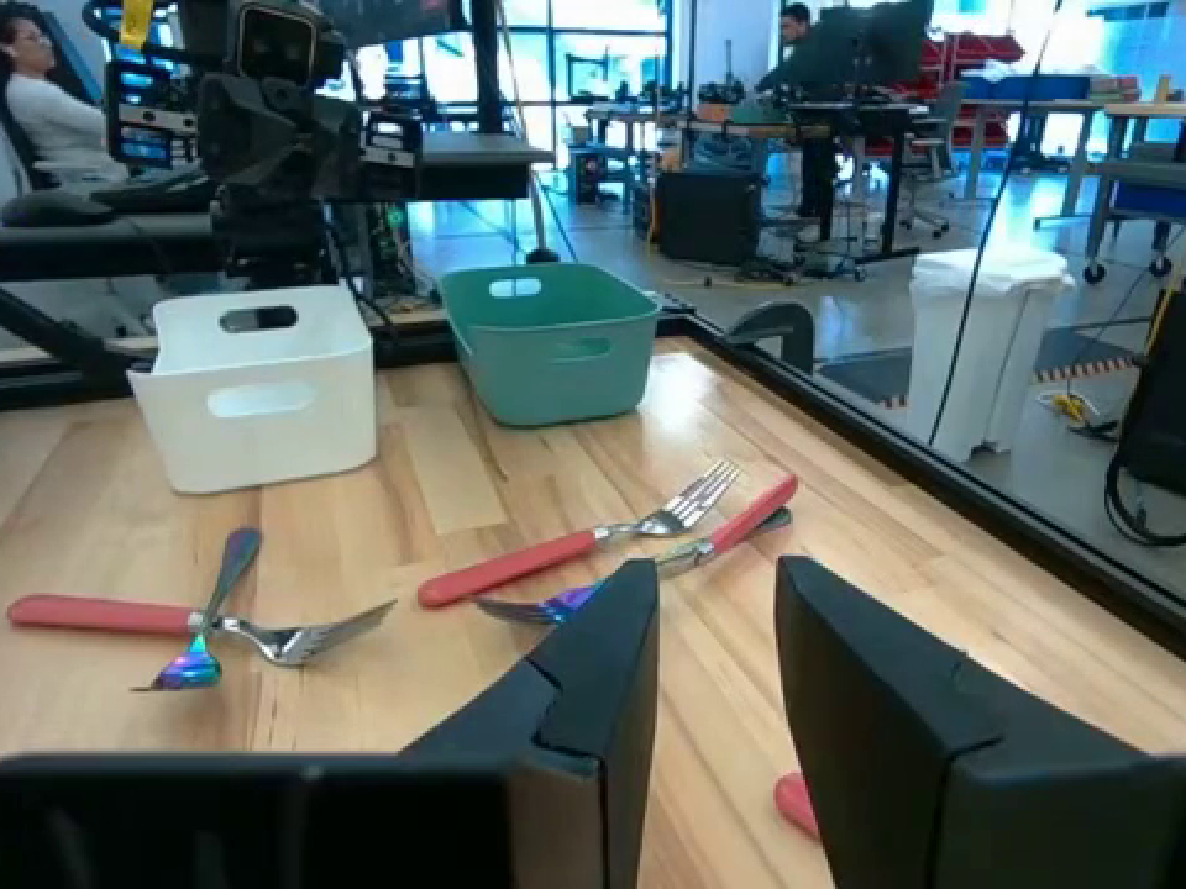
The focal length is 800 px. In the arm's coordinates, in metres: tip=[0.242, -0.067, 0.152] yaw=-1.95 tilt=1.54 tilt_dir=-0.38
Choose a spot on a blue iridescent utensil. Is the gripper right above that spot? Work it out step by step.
Blue iridescent utensil: pixel (191, 670)
Going straight down, the gripper lands: below the picture
Error right in the picture ≈ -0.194 m
Error up in the picture ≈ 0.167 m
Picture right, in the arm's axes = (cos(yaw), sin(yaw)) = (cos(-1.95), sin(-1.95)) = (-0.370, -0.929)
Picture up, in the arm's axes = (-sin(yaw), cos(yaw)) = (0.929, -0.370)
Move = error right * picture right + error up * picture up = -0.194 * (-0.370, -0.929) + 0.167 * (0.929, -0.370) = (0.227, 0.118) m
Target = tip + move = (0.242, -0.067) + (0.227, 0.118) = (0.469, 0.051) m
Length of the move = sqrt(0.227^2 + 0.118^2) = 0.256 m
Lined up (within 0.02 m)? 0.256 >= 0.02, so no
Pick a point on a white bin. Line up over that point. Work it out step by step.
White bin: pixel (255, 396)
Going straight down, the gripper lands: below the picture
Error right in the picture ≈ -0.245 m
Error up in the picture ≈ 0.356 m
Picture right, in the arm's axes = (cos(yaw), sin(yaw)) = (cos(-1.95), sin(-1.95)) = (-0.370, -0.929)
Picture up, in the arm's axes = (-sin(yaw), cos(yaw)) = (0.929, -0.370)
Move = error right * picture right + error up * picture up = -0.245 * (-0.370, -0.929) + 0.356 * (0.929, -0.370) = (0.421, 0.096) m
Target = tip + move = (0.242, -0.067) + (0.421, 0.096) = (0.663, 0.029) m
Length of the move = sqrt(0.421^2 + 0.096^2) = 0.432 m
Already lined up (within 0.02 m)? 0.432 >= 0.02, so no
